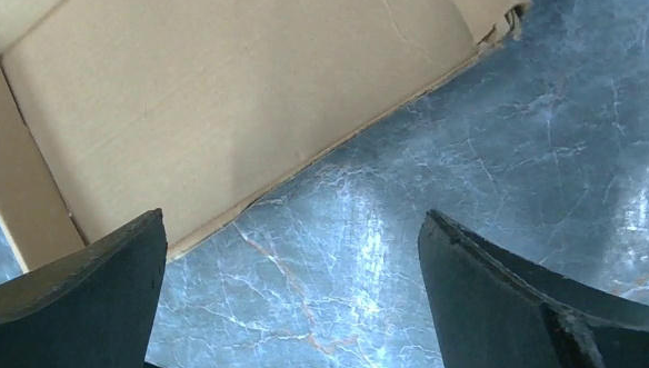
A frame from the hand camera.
estimated depth of pixel [238, 146]: 22 centimetres
depth order pixel [113, 254] vs pixel [71, 103] - farther: pixel [71, 103]
closer to viewer pixel [228, 106] vs pixel [481, 97]: pixel [481, 97]
greater camera distance (pixel [485, 113], pixel [101, 332]): pixel [485, 113]
pixel [485, 113] / pixel [228, 106] distance: 11 centimetres
